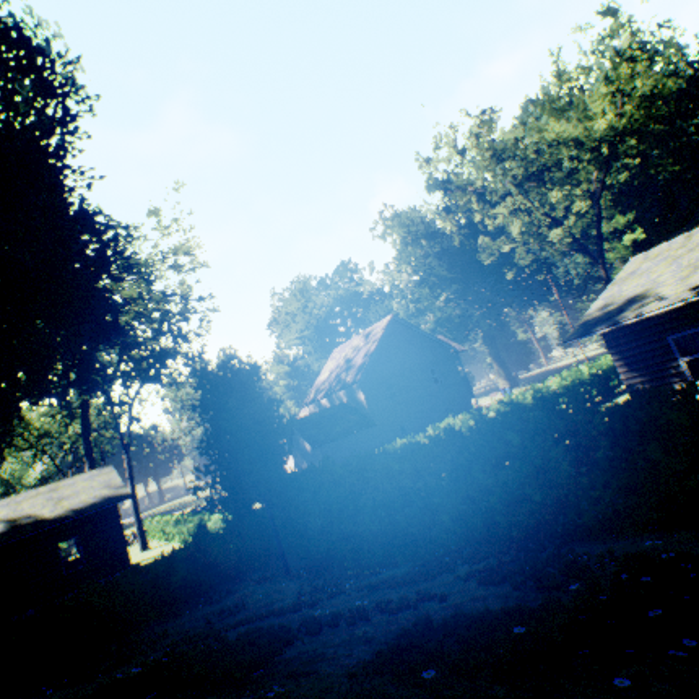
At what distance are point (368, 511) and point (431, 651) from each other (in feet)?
40.3

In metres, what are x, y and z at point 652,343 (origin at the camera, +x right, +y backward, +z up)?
(9.78, -17.25, 0.27)

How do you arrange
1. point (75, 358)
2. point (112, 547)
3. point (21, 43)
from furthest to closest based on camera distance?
point (112, 547)
point (75, 358)
point (21, 43)

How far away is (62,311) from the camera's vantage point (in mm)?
22749

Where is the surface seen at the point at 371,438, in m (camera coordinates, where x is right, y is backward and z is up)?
(1.58, -40.82, -6.56)

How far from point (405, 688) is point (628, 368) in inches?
703

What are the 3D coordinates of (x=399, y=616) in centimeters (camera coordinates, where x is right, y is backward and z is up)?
(45, -520, -247)

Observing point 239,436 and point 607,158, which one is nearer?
point 239,436

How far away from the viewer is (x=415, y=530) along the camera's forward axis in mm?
13419

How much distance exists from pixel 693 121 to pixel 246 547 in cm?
5919

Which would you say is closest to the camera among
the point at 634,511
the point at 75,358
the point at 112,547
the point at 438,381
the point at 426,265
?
the point at 634,511

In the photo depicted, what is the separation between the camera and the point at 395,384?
43230 millimetres

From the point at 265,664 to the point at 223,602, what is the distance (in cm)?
1691

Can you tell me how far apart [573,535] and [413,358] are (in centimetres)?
3559

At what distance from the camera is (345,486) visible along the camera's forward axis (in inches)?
652

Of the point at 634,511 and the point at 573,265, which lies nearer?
the point at 634,511

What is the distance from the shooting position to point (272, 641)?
535 cm

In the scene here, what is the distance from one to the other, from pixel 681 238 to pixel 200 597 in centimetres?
2313

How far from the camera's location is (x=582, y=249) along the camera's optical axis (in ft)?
118

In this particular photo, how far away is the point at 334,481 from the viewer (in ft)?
56.7

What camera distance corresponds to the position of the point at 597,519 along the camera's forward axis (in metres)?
9.02

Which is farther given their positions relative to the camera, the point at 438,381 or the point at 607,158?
the point at 438,381

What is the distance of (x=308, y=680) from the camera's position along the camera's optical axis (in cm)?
332
